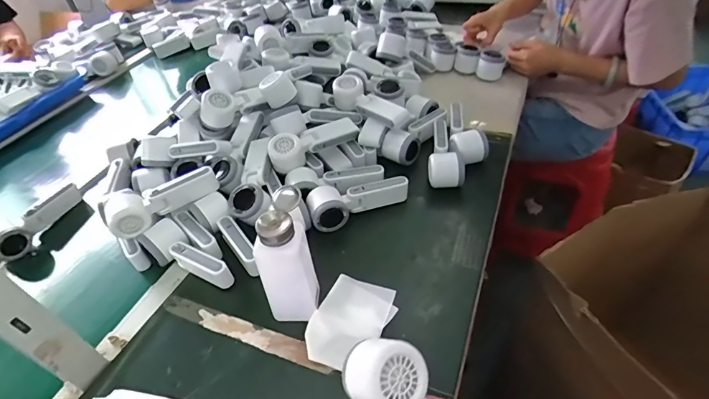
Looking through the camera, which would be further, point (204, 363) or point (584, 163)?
point (584, 163)

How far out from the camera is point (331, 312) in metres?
0.524

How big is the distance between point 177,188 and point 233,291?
189 millimetres

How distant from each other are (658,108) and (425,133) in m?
1.574

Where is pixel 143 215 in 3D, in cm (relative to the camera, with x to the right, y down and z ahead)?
(-31.4, 2.4, 60.1)

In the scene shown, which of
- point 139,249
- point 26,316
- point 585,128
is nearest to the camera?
point 26,316

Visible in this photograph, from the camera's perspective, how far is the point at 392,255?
61.6 cm

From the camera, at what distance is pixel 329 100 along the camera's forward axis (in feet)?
2.680

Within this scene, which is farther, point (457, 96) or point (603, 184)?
point (603, 184)

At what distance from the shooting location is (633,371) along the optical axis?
1.979 feet

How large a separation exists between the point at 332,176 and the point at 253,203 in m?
0.139

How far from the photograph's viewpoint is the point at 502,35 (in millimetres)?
1102

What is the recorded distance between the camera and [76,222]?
0.759 metres

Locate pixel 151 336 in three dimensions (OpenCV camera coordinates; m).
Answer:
(-0.269, 0.180, 0.532)

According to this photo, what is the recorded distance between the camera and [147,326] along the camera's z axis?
0.543 m

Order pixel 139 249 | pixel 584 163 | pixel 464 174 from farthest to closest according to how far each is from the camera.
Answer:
1. pixel 584 163
2. pixel 464 174
3. pixel 139 249

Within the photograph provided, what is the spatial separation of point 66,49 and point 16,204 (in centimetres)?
54.4

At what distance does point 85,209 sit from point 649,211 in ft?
3.637

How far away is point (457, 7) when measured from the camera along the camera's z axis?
1.220 metres

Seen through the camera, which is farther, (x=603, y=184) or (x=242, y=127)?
(x=603, y=184)

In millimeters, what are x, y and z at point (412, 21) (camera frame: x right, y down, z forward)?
(158, -486, 1104)

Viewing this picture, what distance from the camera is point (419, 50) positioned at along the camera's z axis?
995 mm

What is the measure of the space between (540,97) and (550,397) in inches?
27.26
